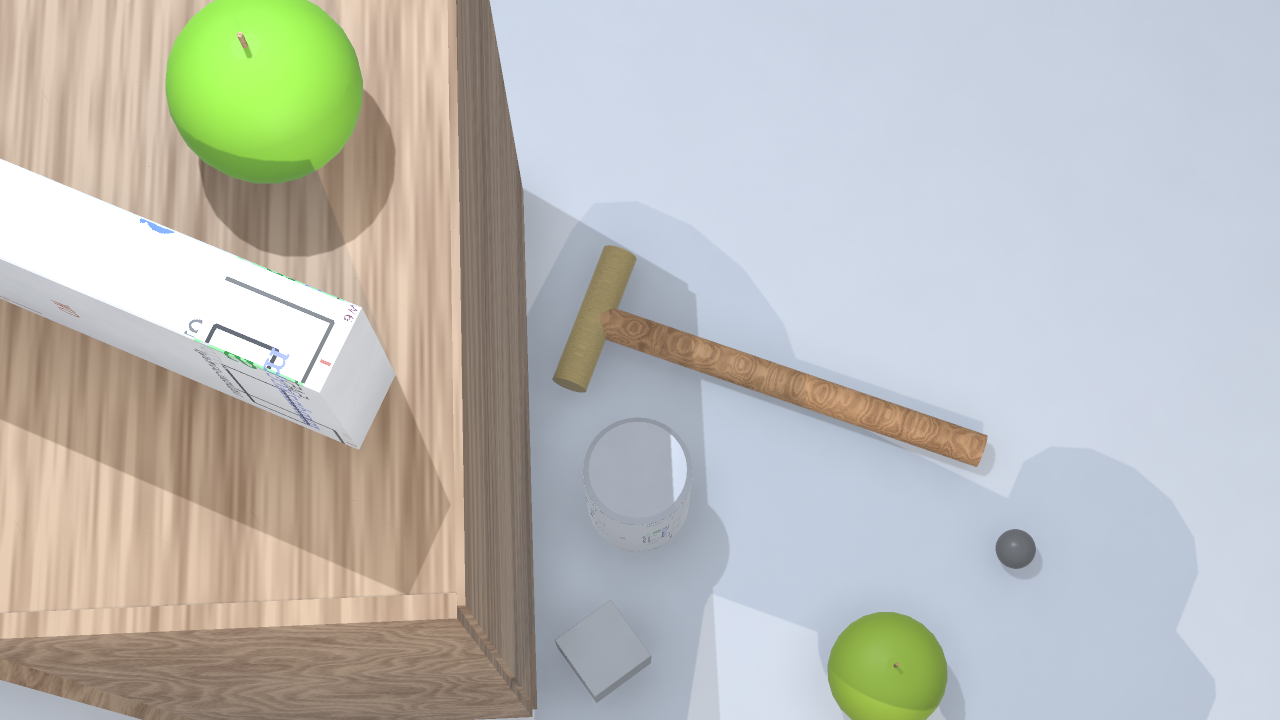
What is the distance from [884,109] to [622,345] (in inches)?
11.19

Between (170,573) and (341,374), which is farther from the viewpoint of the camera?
(170,573)

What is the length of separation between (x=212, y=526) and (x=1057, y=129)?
0.829 metres

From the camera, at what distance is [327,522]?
71.7cm

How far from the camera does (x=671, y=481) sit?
3.704ft

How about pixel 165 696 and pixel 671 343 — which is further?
pixel 671 343

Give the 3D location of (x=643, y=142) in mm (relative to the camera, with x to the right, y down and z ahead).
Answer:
(3, -170, 1318)

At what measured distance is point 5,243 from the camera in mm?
653

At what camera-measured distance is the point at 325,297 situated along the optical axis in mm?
646

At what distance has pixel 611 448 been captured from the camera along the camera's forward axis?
1.136 metres

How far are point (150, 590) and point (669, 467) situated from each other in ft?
1.574

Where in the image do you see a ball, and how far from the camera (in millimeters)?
(1015, 549), 1199 millimeters

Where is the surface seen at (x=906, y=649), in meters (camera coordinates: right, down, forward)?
(0.179, 0.194, 1.133)

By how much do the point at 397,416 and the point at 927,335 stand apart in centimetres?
63.2

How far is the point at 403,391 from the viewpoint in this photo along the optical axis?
0.734m

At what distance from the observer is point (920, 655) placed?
3.720ft

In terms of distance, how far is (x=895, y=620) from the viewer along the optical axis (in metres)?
1.150

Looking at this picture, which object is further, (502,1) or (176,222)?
(502,1)
